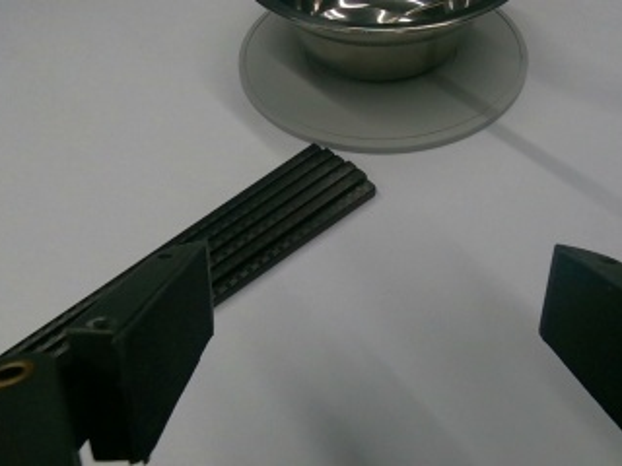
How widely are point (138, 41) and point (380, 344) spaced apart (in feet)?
0.775

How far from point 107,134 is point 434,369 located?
0.193 m

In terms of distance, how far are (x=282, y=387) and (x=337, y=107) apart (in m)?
0.136

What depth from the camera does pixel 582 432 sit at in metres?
0.128

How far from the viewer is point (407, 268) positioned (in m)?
0.164

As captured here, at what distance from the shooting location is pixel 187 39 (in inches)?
10.35

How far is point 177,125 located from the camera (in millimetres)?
221

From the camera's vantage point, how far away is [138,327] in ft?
0.214

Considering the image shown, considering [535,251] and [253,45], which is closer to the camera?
[535,251]

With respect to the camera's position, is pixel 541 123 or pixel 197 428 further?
pixel 541 123

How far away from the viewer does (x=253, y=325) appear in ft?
0.520

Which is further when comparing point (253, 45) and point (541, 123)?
point (253, 45)

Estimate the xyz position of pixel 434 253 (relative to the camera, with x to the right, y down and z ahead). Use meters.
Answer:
(0.049, 0.008, 0.166)

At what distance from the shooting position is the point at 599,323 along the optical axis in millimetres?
73

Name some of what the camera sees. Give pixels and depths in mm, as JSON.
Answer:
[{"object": "strip", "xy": [255, 228], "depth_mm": 177}, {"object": "bowl", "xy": [381, 30], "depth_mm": 167}]

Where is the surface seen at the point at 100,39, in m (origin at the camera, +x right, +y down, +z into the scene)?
(-0.131, -0.121, 0.271)

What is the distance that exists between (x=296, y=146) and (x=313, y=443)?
130 millimetres

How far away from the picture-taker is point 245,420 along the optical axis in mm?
141
